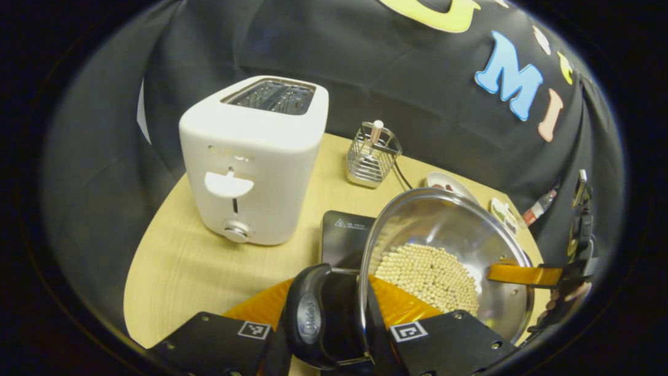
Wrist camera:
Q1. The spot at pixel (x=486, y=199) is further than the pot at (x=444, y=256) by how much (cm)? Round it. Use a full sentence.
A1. The distance from the camera to the spot at pixel (x=486, y=199) minus the distance to the pot at (x=444, y=256) comes out to 36 cm.

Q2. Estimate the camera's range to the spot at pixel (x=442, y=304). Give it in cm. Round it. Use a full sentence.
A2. The depth at the spot at pixel (x=442, y=304) is 17 cm.

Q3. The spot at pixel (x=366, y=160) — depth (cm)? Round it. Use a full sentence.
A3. Relative to the camera, the spot at pixel (x=366, y=160) sits at a depth of 36 cm.

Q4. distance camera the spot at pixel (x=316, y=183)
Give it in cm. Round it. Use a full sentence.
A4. The estimated depth of the spot at pixel (x=316, y=183) from the camera is 35 cm.

